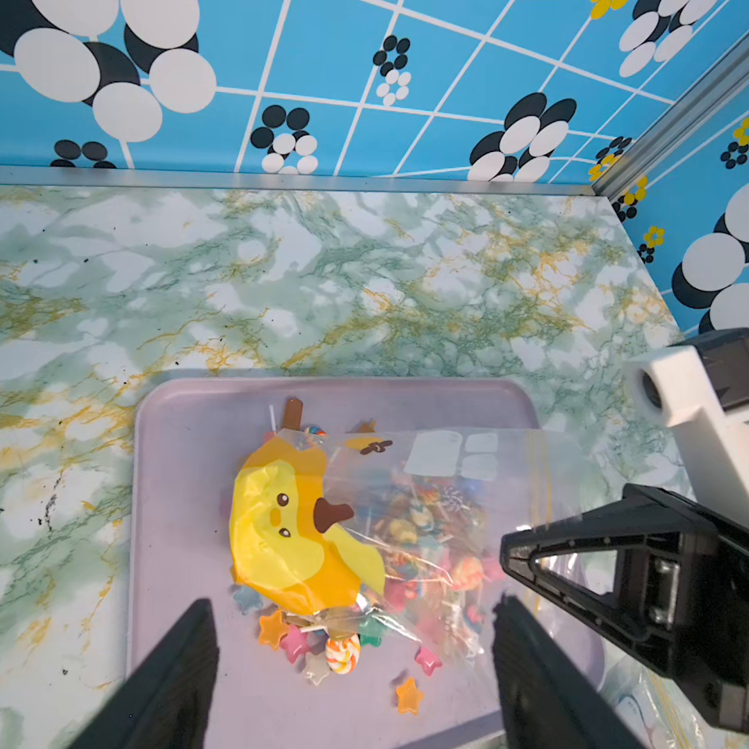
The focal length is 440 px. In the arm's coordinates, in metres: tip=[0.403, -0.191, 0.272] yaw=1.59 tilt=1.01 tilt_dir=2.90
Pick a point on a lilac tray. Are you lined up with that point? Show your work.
Lilac tray: pixel (186, 478)
Going straight down, the gripper lands at: (210, 622)
Offset right in the picture ~ -0.030 m
Offset up in the picture ~ 0.091 m
Picture right, in the arm's axes = (cos(yaw), sin(yaw)) = (cos(1.59), sin(1.59)) = (-0.019, 1.000)
Picture up, in the arm's axes = (-sin(yaw), cos(yaw)) = (-1.000, -0.019)
Move = offset right * picture right + offset up * picture up = -0.030 * (-0.019, 1.000) + 0.091 * (-1.000, -0.019) = (-0.090, -0.032) m
Target = tip + move = (0.403, -0.191) + (-0.090, -0.032) = (0.313, -0.223) m
Distance to move = sqrt((-0.090)**2 + (-0.032)**2) = 0.096 m
Lined up (within 0.02 m)? 0.096 >= 0.02, so no
